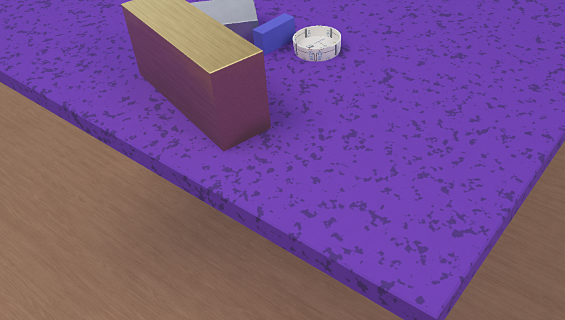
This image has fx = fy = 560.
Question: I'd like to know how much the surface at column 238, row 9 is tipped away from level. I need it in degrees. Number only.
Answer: 0

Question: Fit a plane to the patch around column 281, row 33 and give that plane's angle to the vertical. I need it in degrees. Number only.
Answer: 0

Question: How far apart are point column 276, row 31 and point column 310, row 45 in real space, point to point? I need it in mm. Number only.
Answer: 53

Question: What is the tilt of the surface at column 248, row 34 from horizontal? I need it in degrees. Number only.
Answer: 90

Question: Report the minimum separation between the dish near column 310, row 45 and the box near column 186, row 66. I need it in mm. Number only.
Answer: 122

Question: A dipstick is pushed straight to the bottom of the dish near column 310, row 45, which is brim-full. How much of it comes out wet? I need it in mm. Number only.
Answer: 15

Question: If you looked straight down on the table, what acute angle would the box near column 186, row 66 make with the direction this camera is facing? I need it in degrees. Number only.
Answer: 33

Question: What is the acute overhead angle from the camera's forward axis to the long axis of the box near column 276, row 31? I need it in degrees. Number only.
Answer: 49

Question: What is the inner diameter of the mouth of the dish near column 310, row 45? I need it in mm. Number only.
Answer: 63

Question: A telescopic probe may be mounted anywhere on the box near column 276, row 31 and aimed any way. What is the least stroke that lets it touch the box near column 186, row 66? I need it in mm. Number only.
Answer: 87

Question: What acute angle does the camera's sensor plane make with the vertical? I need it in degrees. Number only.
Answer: 41

